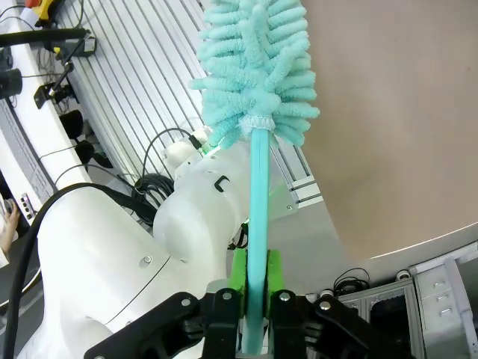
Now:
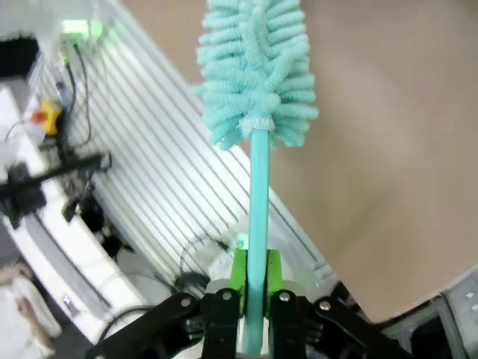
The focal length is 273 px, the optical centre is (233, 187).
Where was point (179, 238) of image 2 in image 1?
[149, 132]
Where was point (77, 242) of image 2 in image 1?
[44, 130]
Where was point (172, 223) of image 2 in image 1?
[144, 116]
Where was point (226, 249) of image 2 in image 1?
[195, 151]
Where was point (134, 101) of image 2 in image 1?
out of view
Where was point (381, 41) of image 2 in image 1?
out of view
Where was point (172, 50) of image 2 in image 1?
out of view
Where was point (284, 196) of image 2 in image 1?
hidden
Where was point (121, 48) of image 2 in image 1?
out of view
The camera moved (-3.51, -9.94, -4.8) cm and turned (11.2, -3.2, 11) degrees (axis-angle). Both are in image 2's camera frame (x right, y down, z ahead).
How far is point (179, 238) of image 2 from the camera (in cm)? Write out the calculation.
In image 1: (149, 132)
Lens distortion: small
Without the rotation = (149, 132) rotated by (-11.2, 3.2, -11) degrees = (163, 201)
Shift in y = 201 − 238 = -37 px
Pixels from centre = 201 − 187 = 14 px
Depth = (focal length × move down − pixels from centre × move ahead) / shift = (273 × (-9.94) − 14 × (-4.8)) / (-37) = (-2713.62 − (-67.2)) / (-37) = -2646.42 / (-37) = 71.5 cm
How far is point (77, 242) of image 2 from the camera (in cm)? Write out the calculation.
In image 1: (44, 130)
Lens distortion: too large to triangulate
Depth by eye ≈ 72.1 cm
